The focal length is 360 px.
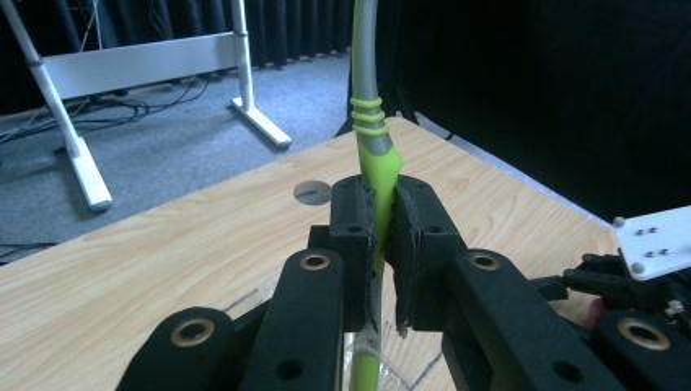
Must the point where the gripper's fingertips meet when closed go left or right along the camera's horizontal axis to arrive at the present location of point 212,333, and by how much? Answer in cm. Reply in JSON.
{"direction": "left", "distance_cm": 3.1}

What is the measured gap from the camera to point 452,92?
4.288 ft

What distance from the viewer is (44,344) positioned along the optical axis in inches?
10.85

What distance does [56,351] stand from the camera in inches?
10.71

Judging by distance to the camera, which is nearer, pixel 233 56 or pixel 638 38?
pixel 638 38

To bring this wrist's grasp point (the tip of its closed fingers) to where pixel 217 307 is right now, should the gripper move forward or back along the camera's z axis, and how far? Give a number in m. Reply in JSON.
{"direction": "forward", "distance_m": 0.198}

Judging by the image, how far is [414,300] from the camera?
82 millimetres

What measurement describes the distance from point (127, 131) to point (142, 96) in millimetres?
365

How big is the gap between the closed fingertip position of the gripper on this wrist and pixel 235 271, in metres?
0.267

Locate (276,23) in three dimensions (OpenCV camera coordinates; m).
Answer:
(-0.442, -1.099, 2.247)

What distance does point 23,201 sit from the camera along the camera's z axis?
1.227 metres

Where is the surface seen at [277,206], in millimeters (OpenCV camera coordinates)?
(-80, 12, 420)

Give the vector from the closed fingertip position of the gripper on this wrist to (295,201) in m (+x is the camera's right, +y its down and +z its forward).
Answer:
(-0.070, -0.001, 0.316)

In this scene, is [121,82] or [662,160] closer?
[662,160]

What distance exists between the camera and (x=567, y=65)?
97.5 centimetres

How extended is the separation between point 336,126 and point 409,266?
1778 mm

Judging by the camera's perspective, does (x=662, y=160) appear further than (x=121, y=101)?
No

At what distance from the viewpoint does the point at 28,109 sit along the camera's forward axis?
5.564 feet

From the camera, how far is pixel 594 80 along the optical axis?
0.941 m

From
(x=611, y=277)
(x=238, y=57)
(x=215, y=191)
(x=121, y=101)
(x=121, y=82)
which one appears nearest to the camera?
(x=611, y=277)

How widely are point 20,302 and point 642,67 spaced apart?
1.220 meters

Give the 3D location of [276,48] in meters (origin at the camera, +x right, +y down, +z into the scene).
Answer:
(-0.460, -0.981, 2.341)

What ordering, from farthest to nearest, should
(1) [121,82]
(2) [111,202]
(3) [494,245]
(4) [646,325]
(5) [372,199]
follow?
(1) [121,82] → (2) [111,202] → (3) [494,245] → (5) [372,199] → (4) [646,325]

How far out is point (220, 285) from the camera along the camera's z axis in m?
0.330

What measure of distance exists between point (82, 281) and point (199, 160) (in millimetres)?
1241

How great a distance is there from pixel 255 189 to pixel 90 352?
22.8 centimetres

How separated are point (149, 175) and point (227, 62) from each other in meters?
0.609
